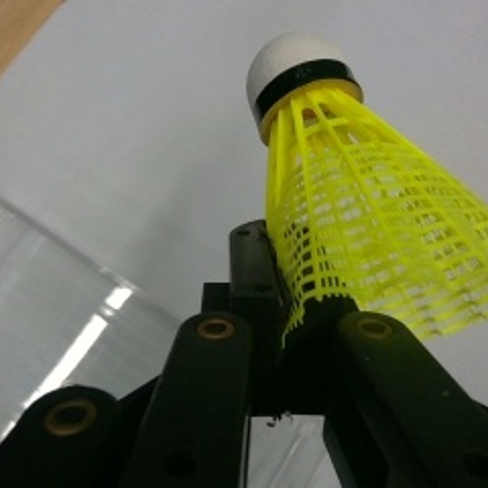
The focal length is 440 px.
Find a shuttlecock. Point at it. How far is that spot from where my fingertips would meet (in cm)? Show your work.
Where the fingertips would meet: pixel (265, 273), depth ≈ 11.4 cm
Shuttlecock: pixel (387, 238), depth ≈ 8.5 cm
Ahead = object depth - fingertip depth = 8.5 - 11.4 = -2.9 cm
Right of the fingertips ≈ 2.1 cm
Down from the fingertips ≈ -0.9 cm
Total distance = √(ahead² + right² + down²) = √((-2.9)² + 2.1² + (-0.9)²) = 3.7 cm
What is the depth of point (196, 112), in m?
0.315
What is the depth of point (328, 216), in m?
0.089
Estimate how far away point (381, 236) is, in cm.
8.6
